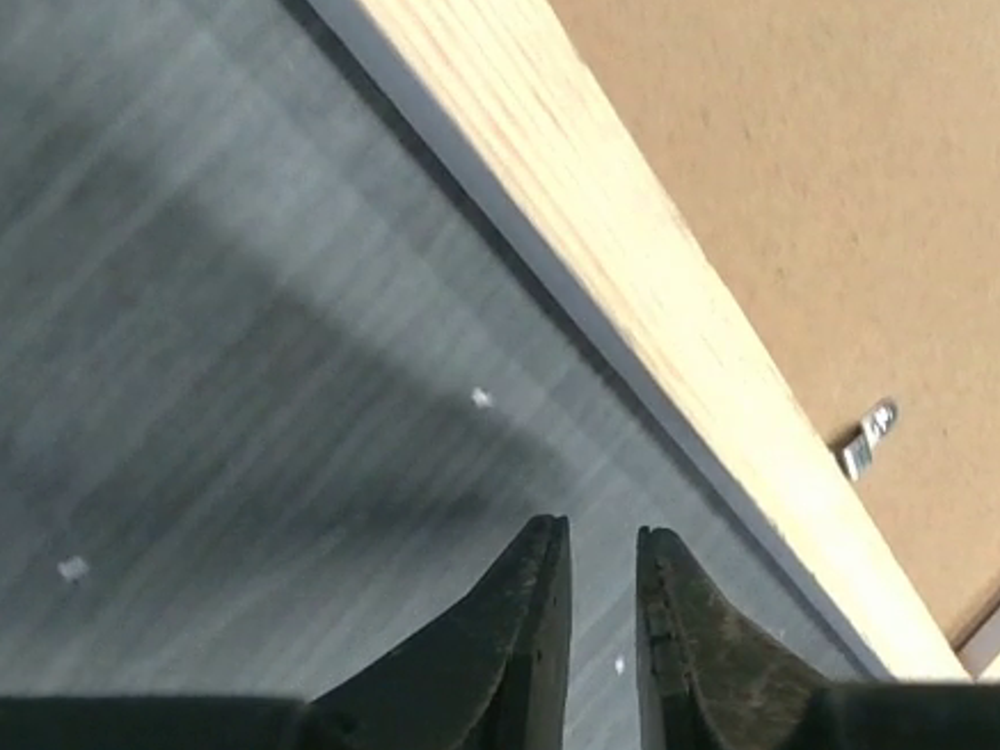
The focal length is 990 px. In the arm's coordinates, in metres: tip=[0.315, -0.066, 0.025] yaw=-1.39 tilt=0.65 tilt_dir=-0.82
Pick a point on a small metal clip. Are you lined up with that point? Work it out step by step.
Small metal clip: at (861, 437)
Going straight down, the gripper lands at: (557, 498)
Error right in the image ~ 0.068 m
Error up in the image ~ -0.011 m, after correcting for the viewing angle (in raw pixels, the point is above the landing spot)
Image right, in the arm's axes = (cos(yaw), sin(yaw)) = (cos(-1.39), sin(-1.39)) = (0.180, -0.984)
Image up, in the arm's axes = (-sin(yaw), cos(yaw)) = (0.984, 0.180)
Move = error right * image right + error up * image up = 0.068 * (0.180, -0.984) + (-0.011) * (0.984, 0.180) = (0.001, -0.069) m
Goal = tip + move = (0.315, -0.066) + (0.001, -0.069) = (0.316, -0.135) m
Length of the move = sqrt(0.001**2 + (-0.069)**2) = 0.069 m
Lined up (within 0.02 m)? 0.069 >= 0.02, so no
